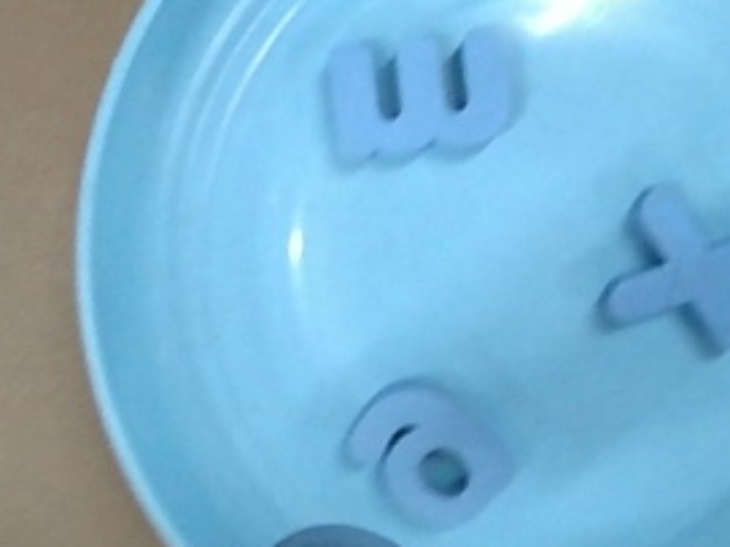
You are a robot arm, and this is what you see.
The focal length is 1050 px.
What's the camera depth reading for the spot at pixel 620,497 in inches? Format: JSON
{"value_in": 9.0}
What's the camera depth reading for the spot at pixel 707,489 in inches? Format: JSON
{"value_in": 9.0}
What's the camera depth reading for the spot at pixel 14,200 in inches? Format: JSON
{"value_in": 9.1}
What's the camera depth reading for the spot at pixel 276,373 in inches? Format: JSON
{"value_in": 8.9}
What's the camera depth reading for the spot at pixel 523,216 in inches? Format: JSON
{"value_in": 8.8}
What's the camera depth reading for the spot at pixel 443,518 in inches? Format: JSON
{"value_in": 8.9}
Please estimate how far the spot at pixel 620,497 lies from the spot at pixel 14,200. Report lengths in inches. Format: JSON
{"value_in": 5.8}
what depth is the spot at pixel 370,127 at
Report lengths in inches. Format: JSON
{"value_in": 8.5}
